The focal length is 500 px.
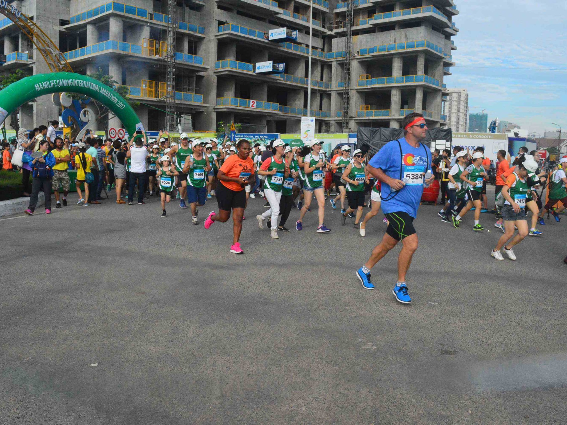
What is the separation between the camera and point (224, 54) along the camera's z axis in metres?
52.8

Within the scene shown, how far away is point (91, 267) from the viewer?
22.6 feet

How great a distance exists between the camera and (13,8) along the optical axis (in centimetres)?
3325

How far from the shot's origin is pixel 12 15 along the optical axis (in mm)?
41694

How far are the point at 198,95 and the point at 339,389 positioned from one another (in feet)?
160

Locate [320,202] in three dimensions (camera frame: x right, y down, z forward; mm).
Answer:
(774, -215, 10407)

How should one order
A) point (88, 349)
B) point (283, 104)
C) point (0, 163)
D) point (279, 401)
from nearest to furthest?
1. point (279, 401)
2. point (88, 349)
3. point (0, 163)
4. point (283, 104)

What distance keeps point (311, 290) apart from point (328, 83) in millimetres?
60262

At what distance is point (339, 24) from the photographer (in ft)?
211

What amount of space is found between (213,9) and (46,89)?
120ft

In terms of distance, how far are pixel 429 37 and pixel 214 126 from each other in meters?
26.3

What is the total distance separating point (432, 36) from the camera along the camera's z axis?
188ft

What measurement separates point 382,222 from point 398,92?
4852cm

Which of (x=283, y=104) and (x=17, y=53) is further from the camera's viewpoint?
(x=283, y=104)

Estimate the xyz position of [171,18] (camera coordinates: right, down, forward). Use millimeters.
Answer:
(-10431, -18067, 46215)

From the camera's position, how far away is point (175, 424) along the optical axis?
3.02 meters

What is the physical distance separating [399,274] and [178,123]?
44.2 meters

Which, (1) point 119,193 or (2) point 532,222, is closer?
(2) point 532,222

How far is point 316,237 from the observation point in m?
9.84

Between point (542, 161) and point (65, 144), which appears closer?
point (65, 144)

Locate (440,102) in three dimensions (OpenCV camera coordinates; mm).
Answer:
(19133, -13398, 61097)

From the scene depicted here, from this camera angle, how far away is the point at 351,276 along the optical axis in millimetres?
6784

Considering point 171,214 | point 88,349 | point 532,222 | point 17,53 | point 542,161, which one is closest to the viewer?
point 88,349
